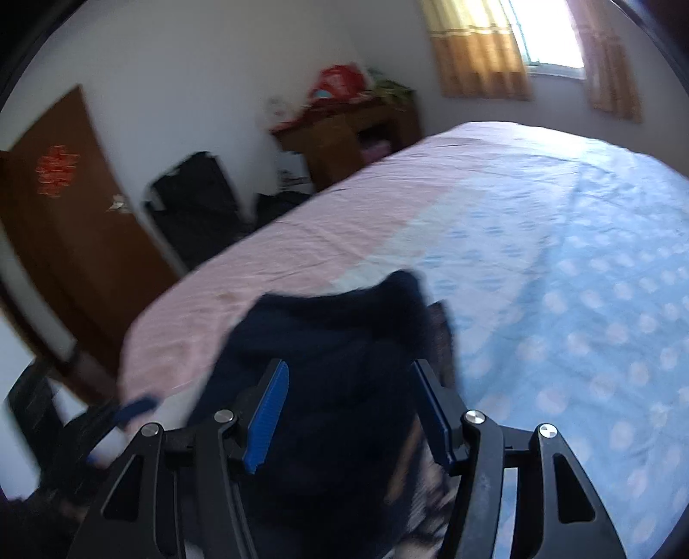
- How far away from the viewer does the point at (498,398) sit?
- 181 millimetres.
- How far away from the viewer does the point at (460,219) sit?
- 387 millimetres.
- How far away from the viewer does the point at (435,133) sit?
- 1898 millimetres.
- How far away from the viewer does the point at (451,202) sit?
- 431 millimetres.
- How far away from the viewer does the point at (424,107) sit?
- 1778 millimetres.
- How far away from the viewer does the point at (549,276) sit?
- 248 millimetres.
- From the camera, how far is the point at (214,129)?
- 1465 millimetres.
